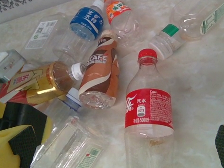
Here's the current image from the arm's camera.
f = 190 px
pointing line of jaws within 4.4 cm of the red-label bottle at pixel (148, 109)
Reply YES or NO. NO.
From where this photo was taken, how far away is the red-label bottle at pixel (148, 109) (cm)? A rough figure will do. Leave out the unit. 22
